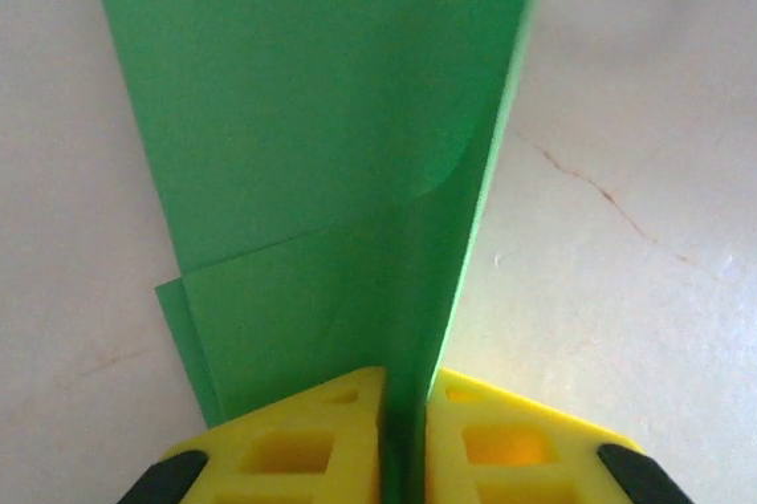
Operator: How far ahead of the fingertips is the green paper near x=317, y=36, measured along the gripper's pointing direction? Report lengths in mm. Format: JSON
Robot: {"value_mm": 45}
Operator: For the fingers to point straight at the green paper near x=317, y=36, how much horizontal and vertical travel is needed? Report lengths in mm. Format: JSON Positive means right and down.
Robot: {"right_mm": -18, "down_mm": -56}
